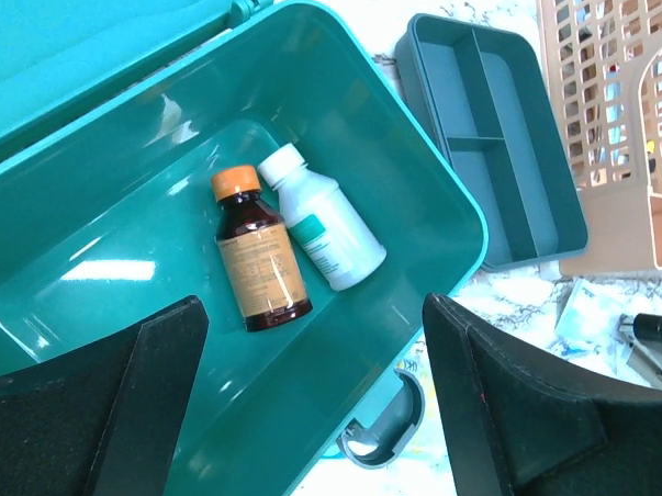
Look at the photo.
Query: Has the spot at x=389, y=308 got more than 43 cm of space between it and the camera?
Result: no
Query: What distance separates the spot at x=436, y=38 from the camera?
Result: 37.2 cm
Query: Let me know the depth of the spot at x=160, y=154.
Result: 24.9 cm
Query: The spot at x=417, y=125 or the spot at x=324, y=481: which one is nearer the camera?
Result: the spot at x=417, y=125
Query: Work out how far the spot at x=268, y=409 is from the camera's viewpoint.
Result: 23.9 cm
